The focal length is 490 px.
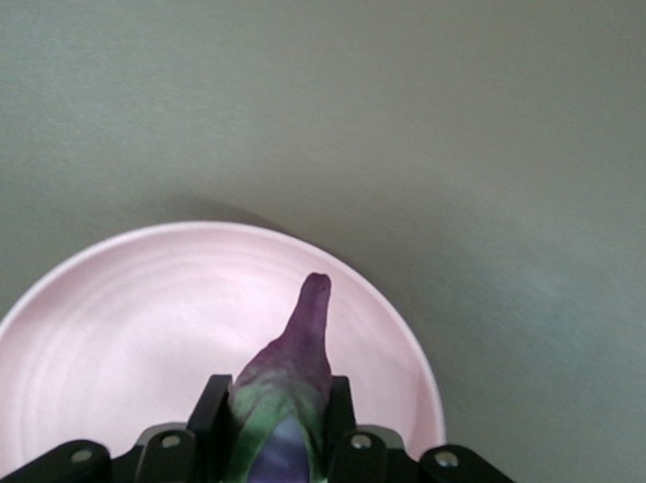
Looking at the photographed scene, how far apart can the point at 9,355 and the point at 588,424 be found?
270 millimetres

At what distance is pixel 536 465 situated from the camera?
0.818 ft

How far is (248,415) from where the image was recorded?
0.442 ft

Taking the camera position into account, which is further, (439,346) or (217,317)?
(439,346)

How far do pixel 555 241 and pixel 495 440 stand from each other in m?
0.102

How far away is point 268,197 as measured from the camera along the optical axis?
219 mm

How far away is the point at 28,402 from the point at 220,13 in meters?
0.187

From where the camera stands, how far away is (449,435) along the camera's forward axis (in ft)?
0.797

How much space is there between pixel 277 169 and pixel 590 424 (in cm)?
20.1

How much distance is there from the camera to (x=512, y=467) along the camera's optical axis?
9.78 inches

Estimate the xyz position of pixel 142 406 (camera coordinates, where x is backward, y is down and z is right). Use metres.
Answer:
(-0.216, 0.073, -0.080)

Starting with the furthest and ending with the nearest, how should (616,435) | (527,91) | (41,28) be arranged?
(616,435)
(527,91)
(41,28)

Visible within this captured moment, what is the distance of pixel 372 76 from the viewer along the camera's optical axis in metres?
0.218

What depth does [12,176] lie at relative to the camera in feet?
0.681

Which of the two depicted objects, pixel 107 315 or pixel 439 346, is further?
pixel 439 346

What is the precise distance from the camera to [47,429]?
212 millimetres

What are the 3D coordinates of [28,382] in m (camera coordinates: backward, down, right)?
(-0.205, 0.060, -0.125)

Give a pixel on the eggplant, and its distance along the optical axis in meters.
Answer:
(298, 346), 0.147 meters
